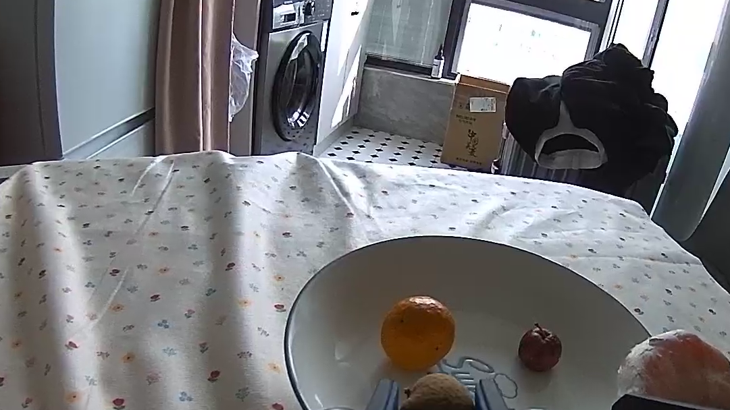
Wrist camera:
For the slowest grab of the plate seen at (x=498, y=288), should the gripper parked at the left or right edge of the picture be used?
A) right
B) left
B
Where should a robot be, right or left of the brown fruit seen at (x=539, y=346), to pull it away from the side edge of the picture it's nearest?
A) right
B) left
B
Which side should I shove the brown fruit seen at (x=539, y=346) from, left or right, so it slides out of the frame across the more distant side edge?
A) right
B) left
A
